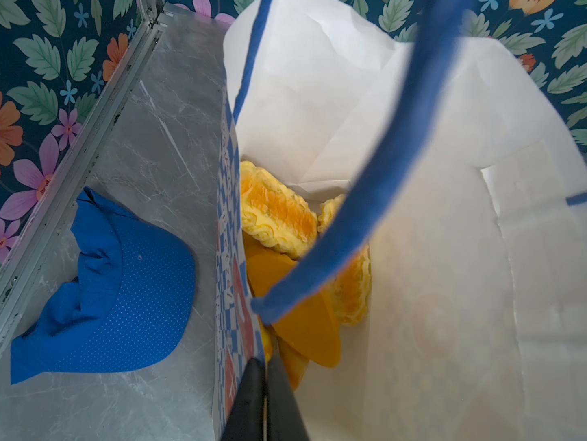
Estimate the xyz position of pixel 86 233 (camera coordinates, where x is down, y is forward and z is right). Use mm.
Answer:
(15, 304, -248)

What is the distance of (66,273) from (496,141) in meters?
0.446

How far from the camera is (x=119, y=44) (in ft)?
1.525

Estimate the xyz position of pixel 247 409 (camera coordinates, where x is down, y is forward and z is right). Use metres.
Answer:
(0.044, 0.067, -0.012)

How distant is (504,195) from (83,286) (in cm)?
38.2

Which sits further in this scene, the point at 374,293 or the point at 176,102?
the point at 176,102

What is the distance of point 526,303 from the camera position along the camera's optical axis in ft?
0.552

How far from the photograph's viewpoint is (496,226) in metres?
0.186

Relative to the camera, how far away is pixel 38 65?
321 mm

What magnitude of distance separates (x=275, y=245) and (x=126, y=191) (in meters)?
0.238

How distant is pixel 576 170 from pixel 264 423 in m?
0.191

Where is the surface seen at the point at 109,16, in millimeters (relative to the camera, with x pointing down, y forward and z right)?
(-318, 422, -308)

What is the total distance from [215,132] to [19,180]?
27.4 centimetres

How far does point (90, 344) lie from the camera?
0.912ft

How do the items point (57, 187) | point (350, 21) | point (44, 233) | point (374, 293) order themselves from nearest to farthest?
1. point (350, 21)
2. point (374, 293)
3. point (44, 233)
4. point (57, 187)

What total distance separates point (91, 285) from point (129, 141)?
0.211 meters

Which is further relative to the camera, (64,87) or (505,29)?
(505,29)

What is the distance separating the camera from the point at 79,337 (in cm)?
27.2

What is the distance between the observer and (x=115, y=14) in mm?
434

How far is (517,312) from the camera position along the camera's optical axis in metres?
0.170

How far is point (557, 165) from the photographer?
0.532ft

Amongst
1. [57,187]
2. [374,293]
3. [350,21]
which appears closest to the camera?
[350,21]

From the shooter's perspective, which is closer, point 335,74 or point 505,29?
point 335,74
